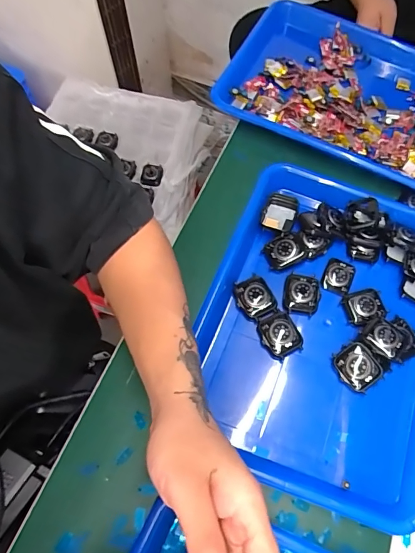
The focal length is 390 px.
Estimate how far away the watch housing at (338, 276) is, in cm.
43.6
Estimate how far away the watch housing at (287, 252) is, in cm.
43.3
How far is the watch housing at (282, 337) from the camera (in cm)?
39.6
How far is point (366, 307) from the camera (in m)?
0.416
